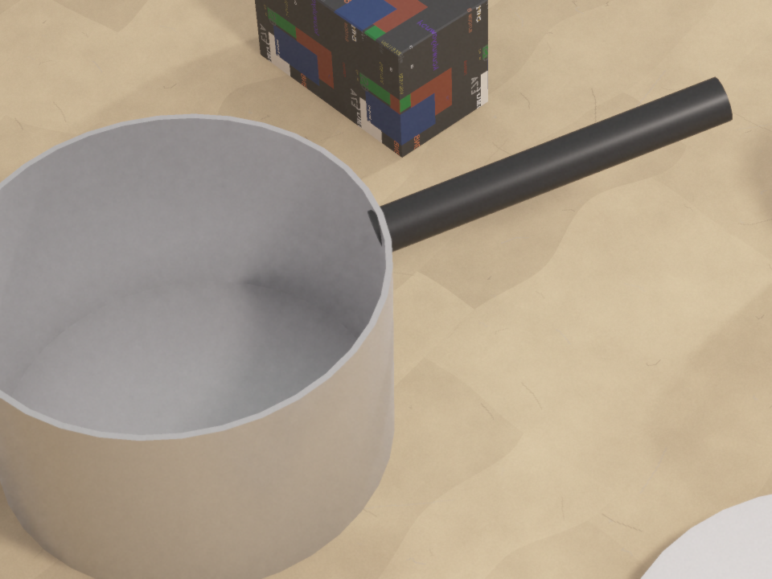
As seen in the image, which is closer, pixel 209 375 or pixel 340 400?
pixel 340 400

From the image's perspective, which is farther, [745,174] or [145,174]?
[745,174]

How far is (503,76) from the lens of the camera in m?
1.154

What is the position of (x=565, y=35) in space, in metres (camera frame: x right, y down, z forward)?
(0.104, -0.147, 1.177)

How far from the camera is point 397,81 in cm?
107.1

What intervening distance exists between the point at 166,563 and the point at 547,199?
1.020 feet

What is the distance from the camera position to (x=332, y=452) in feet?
2.926

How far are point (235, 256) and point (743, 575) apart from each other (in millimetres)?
305

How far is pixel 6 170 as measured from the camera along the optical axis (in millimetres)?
1116

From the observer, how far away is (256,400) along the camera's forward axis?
992 mm

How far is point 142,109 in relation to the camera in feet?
3.760

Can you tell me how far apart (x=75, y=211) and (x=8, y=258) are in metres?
0.044

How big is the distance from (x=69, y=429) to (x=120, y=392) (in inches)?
6.23

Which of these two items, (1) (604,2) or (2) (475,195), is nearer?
(2) (475,195)

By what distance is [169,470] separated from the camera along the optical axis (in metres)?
0.851

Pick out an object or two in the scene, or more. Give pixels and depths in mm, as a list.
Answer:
- pot (226, 327): 1025 mm

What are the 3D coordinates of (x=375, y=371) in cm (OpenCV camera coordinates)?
(-0.4, 3.7, 89.7)

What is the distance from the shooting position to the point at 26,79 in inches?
45.96
